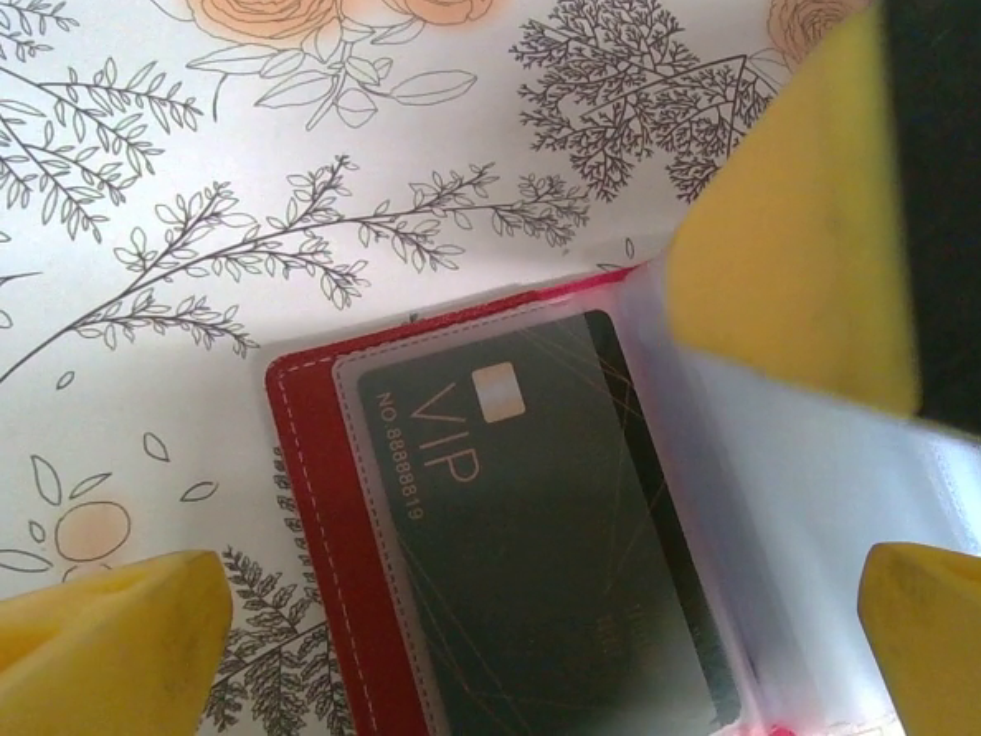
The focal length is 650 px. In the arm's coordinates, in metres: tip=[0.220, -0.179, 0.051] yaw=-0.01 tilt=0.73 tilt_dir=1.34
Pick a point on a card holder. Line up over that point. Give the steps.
Card holder: at (578, 528)
Going straight down, the gripper lands at: (512, 558)
Gap right in the image ≈ 0.014 m
Gap up in the image ≈ 0.006 m
Image right, in the arm's axes = (cos(yaw), sin(yaw)) = (cos(-0.01), sin(-0.01)) = (1.000, -0.010)
Image up, in the arm's axes = (-sin(yaw), cos(yaw)) = (0.010, 1.000)
Move = gap right × image right + gap up × image up = 0.014 × (1.000, -0.010) + 0.006 × (0.010, 1.000) = (0.014, 0.006) m
Target = tip + move = (0.220, -0.179) + (0.014, 0.006) = (0.234, -0.173) m
Length of the move = √(0.014² + 0.006²) = 0.015 m
Already lined up (within 0.02 m)? 0.015 < 0.02, so yes
